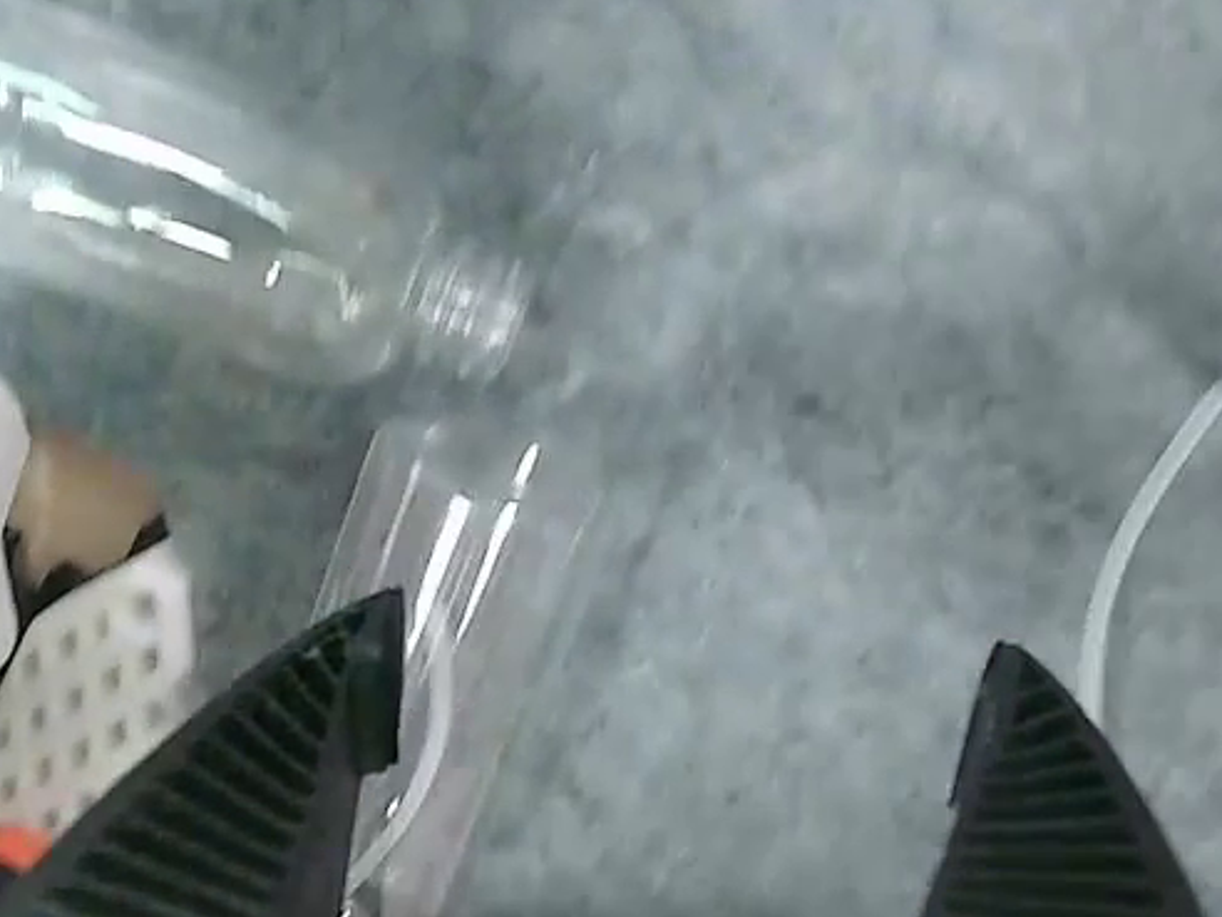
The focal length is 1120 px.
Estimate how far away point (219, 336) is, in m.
0.207
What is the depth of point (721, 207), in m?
0.195
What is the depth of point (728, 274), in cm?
19.7
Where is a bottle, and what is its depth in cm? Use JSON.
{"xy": [38, 140], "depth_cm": 20.4}
